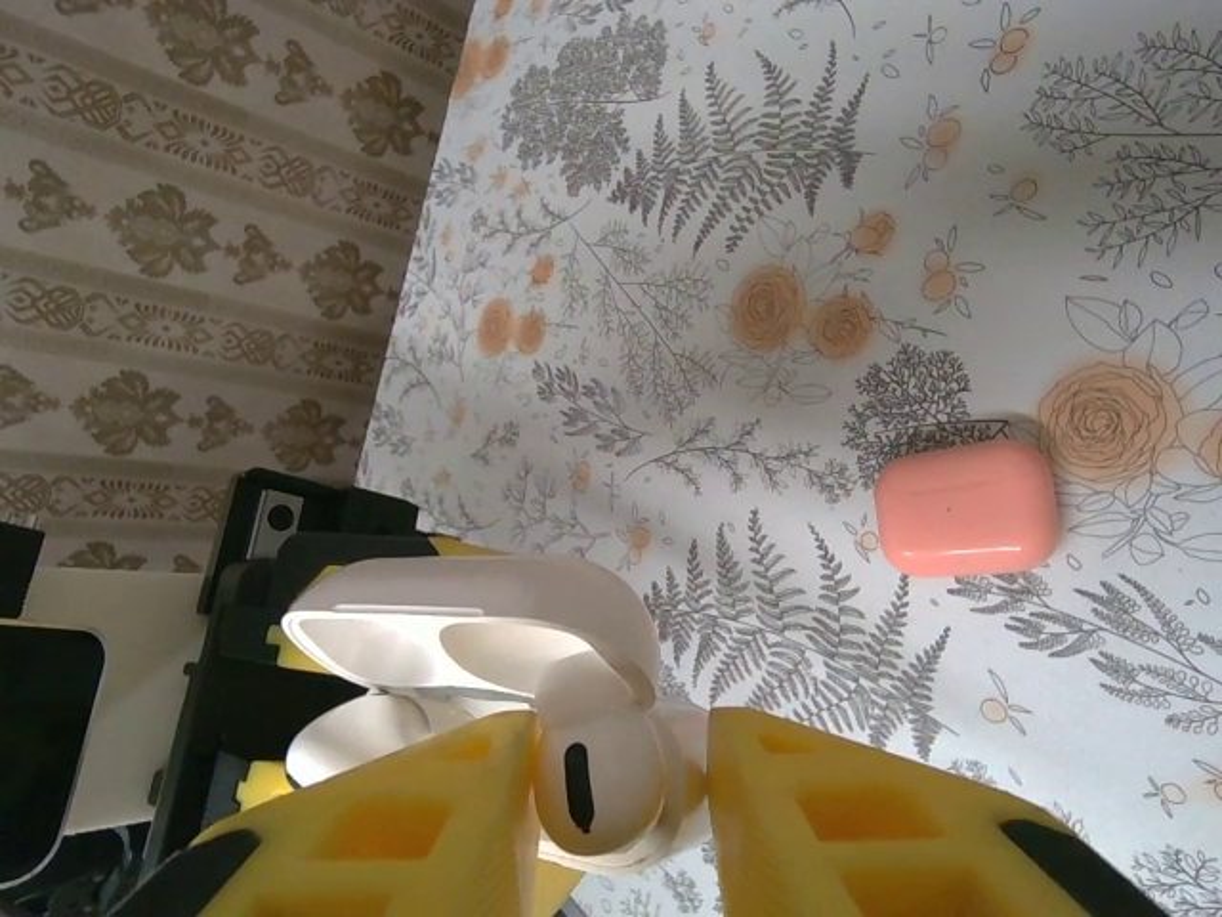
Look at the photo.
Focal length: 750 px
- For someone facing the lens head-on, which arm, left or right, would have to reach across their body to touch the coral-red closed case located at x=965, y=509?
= right
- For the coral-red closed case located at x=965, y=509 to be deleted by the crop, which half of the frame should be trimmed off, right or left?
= right
